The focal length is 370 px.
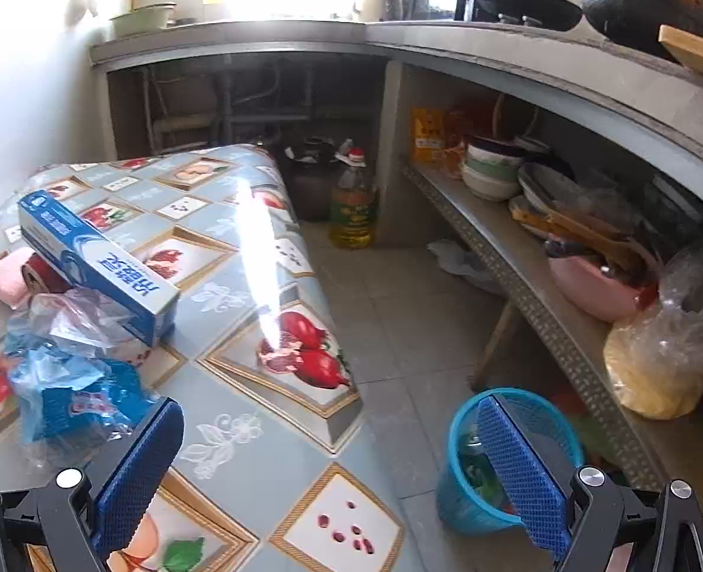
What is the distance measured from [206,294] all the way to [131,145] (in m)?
1.307

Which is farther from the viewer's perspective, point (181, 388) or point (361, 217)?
point (361, 217)

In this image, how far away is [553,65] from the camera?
0.357m

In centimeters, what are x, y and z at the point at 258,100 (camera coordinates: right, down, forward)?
(-37.7, -77.6, 135.0)

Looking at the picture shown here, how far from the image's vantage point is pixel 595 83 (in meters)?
0.303

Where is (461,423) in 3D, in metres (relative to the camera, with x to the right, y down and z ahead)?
(0.183, 0.224, 0.554)

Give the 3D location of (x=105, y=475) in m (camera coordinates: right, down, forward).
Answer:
(-0.057, 0.044, 0.062)

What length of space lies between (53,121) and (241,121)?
83.0cm

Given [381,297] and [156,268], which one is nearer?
[156,268]

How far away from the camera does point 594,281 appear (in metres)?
0.484

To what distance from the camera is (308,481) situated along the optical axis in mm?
197

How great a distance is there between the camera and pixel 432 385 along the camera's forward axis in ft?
2.828

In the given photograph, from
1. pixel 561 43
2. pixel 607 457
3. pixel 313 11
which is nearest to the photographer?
pixel 561 43

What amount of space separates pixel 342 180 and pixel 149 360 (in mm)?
1011

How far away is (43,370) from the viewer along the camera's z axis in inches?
7.15

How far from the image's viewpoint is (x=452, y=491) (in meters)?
0.499

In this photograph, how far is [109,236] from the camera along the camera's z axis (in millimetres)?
413

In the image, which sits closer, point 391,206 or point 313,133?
point 391,206

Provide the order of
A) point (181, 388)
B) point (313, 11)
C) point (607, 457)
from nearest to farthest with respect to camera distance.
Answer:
point (181, 388)
point (607, 457)
point (313, 11)

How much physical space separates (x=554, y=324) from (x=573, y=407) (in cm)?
26.5

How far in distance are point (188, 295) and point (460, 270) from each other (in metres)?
1.011

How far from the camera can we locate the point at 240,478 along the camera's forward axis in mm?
195

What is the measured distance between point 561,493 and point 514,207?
811 millimetres
